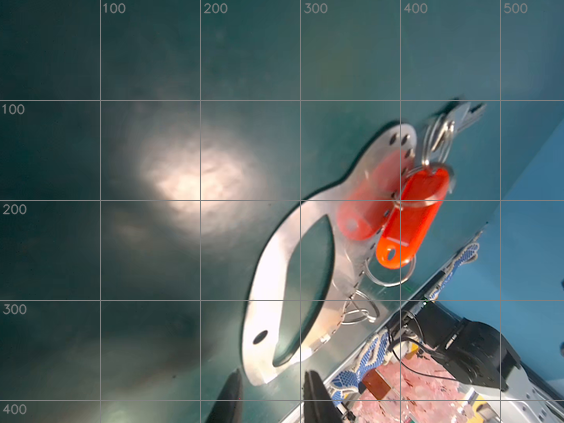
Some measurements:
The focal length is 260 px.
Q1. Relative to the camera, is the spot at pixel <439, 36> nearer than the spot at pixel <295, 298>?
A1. yes

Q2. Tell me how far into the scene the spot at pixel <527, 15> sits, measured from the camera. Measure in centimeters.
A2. Roughly 11.8 centimeters from the viewpoint.

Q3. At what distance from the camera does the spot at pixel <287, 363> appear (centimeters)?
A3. Its depth is about 15.4 centimeters.

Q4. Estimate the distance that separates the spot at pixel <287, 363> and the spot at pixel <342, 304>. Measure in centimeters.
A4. That's roughly 4.8 centimeters.

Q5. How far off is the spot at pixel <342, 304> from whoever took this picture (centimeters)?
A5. Looks like 16.7 centimeters.

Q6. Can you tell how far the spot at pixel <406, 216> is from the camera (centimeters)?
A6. Looks like 12.0 centimeters.

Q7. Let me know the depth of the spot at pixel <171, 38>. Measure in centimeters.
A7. 3.7 centimeters.

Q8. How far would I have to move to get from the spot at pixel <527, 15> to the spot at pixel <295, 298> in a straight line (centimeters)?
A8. Best guess: 14.6 centimeters.

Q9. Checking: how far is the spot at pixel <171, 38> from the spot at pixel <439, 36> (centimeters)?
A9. They're about 8.0 centimeters apart.

